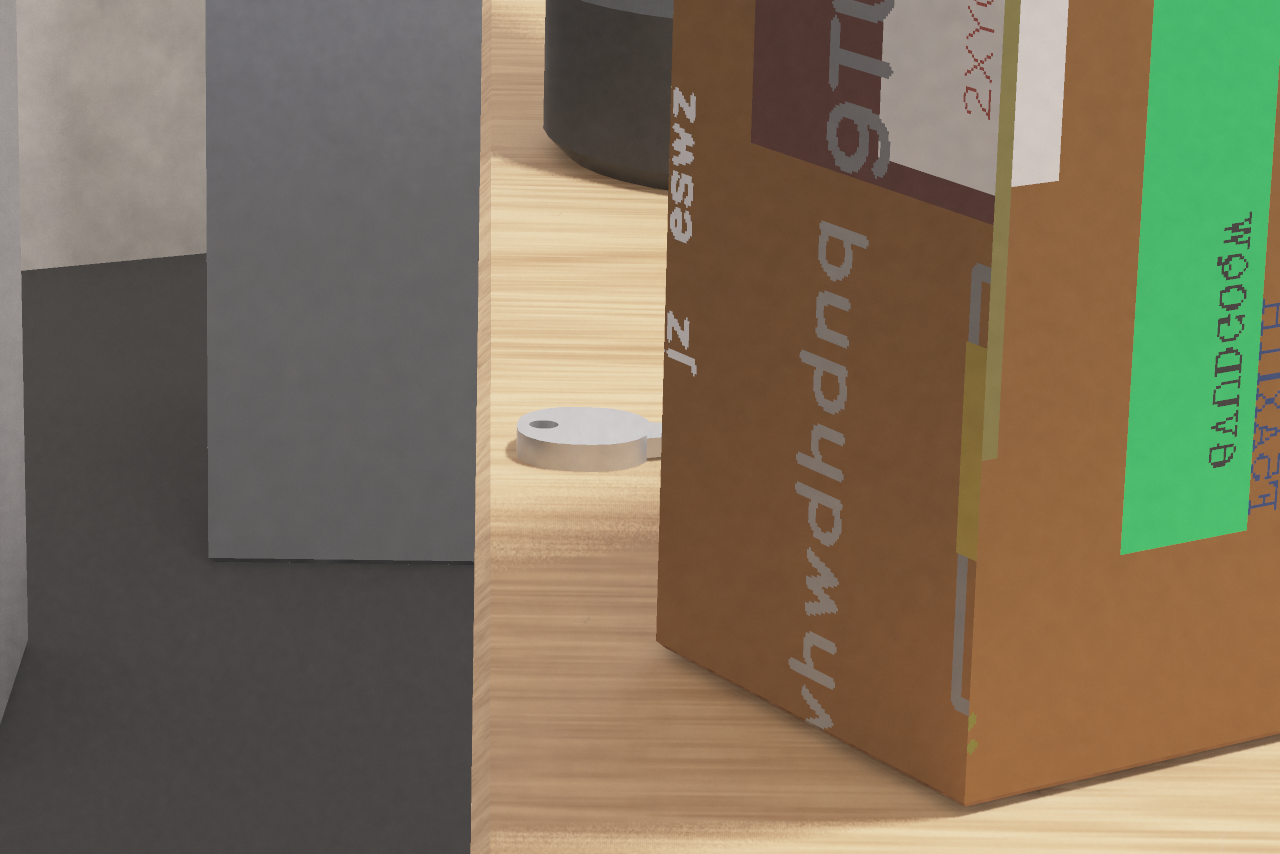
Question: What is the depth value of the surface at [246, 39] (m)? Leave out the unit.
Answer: 2.60

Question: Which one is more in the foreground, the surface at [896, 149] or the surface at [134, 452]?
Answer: surface at [896, 149]

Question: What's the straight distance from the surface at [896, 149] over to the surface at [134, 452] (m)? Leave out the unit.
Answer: 2.54

